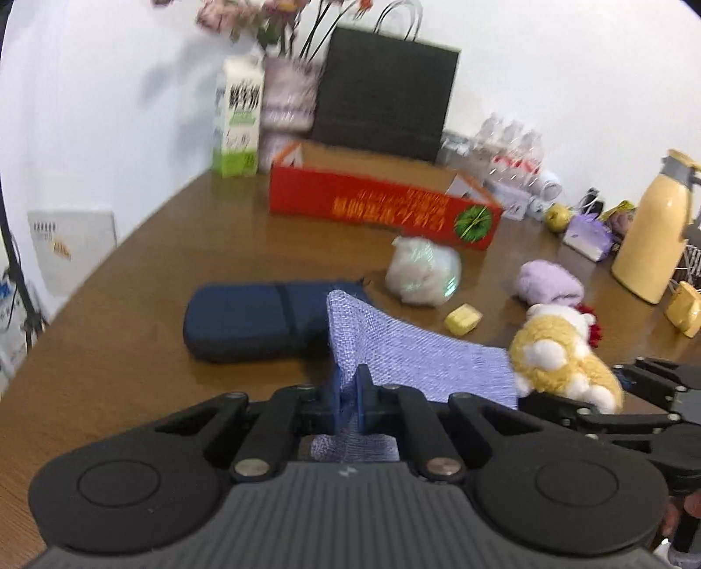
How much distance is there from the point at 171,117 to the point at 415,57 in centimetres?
56.6

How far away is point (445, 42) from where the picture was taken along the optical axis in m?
0.560

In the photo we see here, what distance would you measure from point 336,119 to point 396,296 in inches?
17.05

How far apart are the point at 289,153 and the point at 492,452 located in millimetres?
516

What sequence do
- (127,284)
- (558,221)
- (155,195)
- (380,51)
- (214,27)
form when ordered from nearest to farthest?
(127,284)
(214,27)
(380,51)
(558,221)
(155,195)

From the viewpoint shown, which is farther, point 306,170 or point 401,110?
point 401,110

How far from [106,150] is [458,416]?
0.961m

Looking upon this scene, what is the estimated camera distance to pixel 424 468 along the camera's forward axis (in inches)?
2.30

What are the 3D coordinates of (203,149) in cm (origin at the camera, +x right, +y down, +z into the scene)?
(-34.6, -34.0, 67.5)

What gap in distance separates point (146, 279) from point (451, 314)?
28.2cm

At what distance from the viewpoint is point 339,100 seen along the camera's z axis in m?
0.549

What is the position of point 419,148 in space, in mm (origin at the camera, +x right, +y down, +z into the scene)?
(142, -288, 600)

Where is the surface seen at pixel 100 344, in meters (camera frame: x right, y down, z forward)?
(-0.185, 0.039, 0.190)

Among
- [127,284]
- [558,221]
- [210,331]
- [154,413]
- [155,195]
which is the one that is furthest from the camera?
[155,195]

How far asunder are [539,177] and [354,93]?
514 mm

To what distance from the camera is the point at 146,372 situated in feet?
0.601

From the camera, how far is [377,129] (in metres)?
0.582

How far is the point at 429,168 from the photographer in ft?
1.966

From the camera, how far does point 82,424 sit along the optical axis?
0.444 feet

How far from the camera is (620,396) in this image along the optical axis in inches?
6.09

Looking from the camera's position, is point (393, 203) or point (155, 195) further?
point (155, 195)

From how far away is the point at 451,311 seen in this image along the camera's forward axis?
0.303m

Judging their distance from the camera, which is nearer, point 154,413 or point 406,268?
point 154,413
